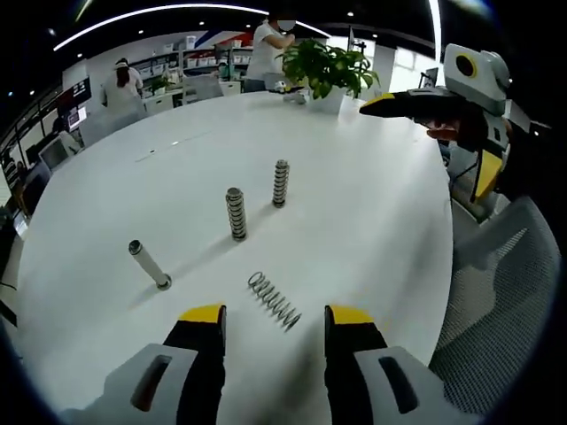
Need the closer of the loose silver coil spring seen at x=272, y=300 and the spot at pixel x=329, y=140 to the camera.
the loose silver coil spring seen at x=272, y=300
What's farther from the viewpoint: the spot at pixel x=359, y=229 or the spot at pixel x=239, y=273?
the spot at pixel x=359, y=229
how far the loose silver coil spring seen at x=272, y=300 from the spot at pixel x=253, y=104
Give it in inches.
roughly 32.7 in
